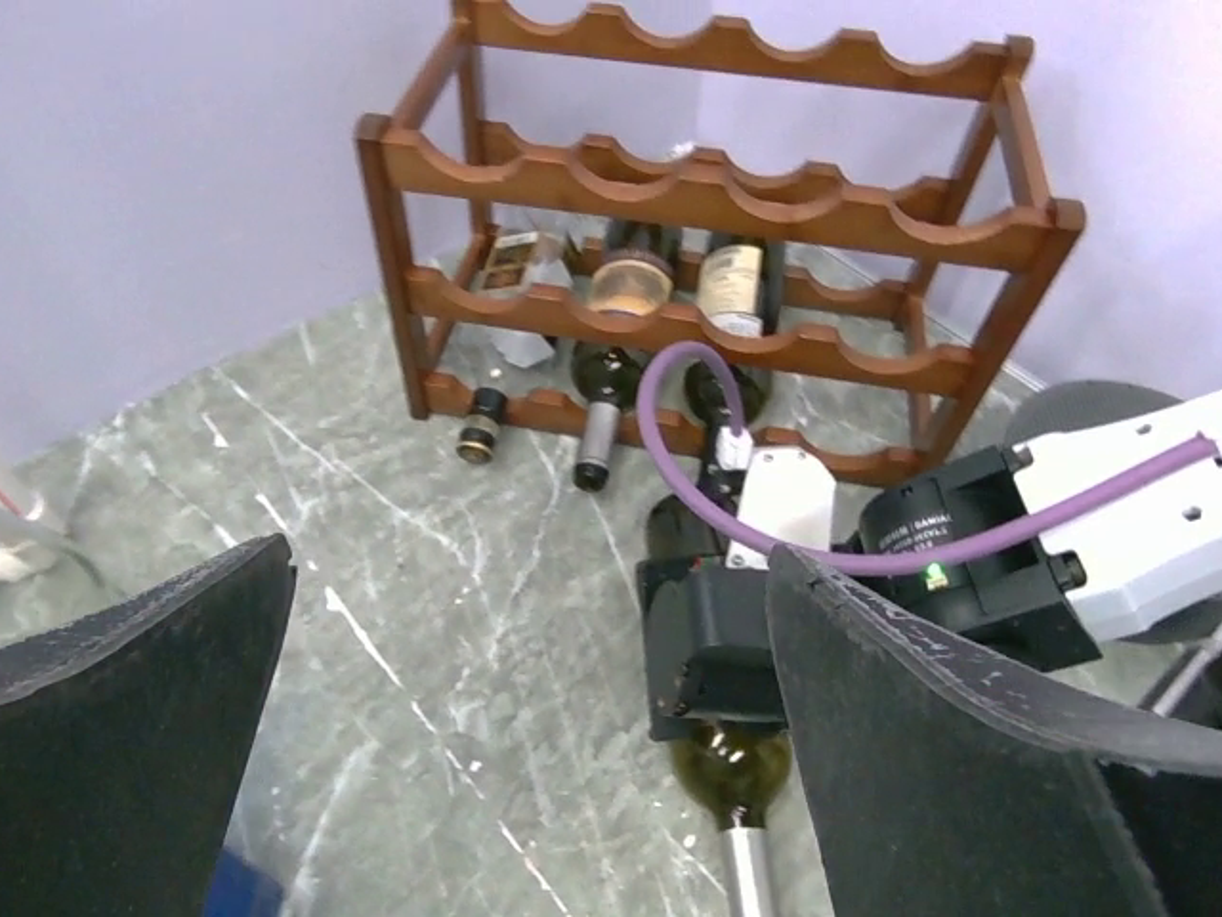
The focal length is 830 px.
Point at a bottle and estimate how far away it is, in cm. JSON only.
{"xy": [728, 759], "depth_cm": 47.8}
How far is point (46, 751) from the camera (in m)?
0.08
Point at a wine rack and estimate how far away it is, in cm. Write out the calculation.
Location: (904, 220)
Edge pixels: (372, 215), (1059, 269)
Size in pixels = √((1059 - 372)² + (269 - 215)²) = 689 px
True size ≈ 43.1 cm
Distance from the camera = focal length · true size / size in pixels = 830 · 43.1 / 689 = 51.9 cm
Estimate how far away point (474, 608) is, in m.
0.60
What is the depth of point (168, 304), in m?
0.70
